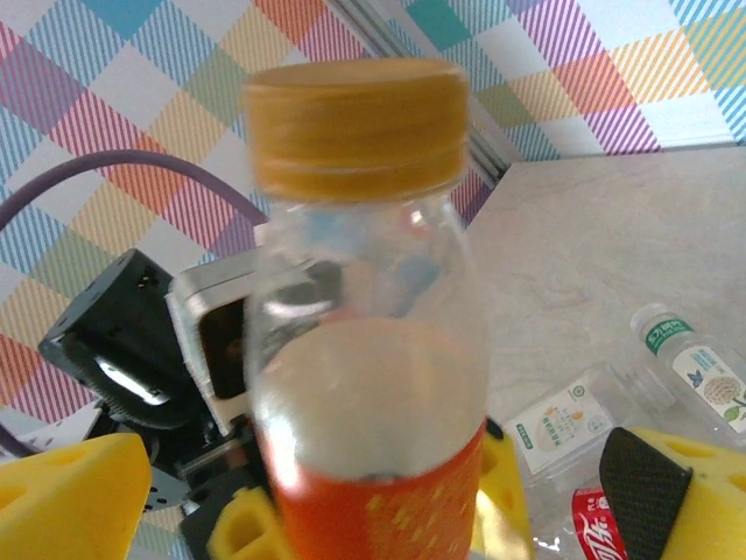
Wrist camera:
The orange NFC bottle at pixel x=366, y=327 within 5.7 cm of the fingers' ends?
Yep.
